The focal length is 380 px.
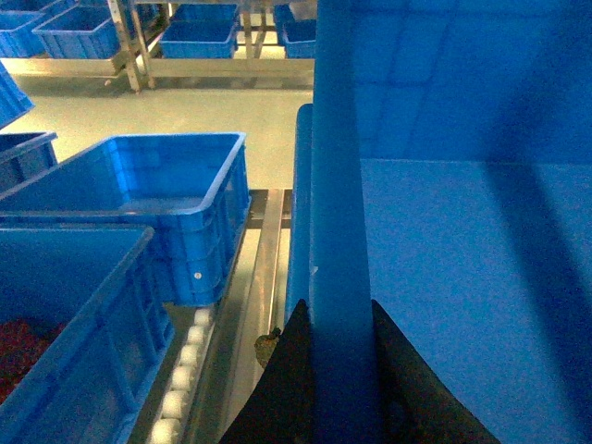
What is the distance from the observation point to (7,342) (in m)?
0.469

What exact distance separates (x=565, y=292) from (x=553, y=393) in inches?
3.15

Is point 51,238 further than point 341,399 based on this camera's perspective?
Yes

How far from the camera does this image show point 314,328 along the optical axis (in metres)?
0.083

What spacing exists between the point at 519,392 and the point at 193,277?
0.426m

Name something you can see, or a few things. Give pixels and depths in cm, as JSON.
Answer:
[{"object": "box", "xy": [445, 277], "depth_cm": 26.4}]

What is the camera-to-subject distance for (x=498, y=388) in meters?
0.222

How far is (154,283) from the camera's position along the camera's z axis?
1.521 ft

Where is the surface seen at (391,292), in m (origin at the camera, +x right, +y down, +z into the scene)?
(0.060, 0.043, 0.258)

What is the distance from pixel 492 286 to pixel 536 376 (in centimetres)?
6.2

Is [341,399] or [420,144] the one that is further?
[420,144]

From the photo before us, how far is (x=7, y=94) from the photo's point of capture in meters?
0.777

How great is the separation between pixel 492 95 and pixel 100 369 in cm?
40.7

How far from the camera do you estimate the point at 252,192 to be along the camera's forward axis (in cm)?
91.0

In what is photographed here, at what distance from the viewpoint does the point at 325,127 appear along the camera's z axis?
129 mm

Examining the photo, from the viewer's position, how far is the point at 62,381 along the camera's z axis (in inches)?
11.25

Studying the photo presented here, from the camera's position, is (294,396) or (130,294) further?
(130,294)

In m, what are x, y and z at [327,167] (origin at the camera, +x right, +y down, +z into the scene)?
(0.007, -0.019, 0.115)
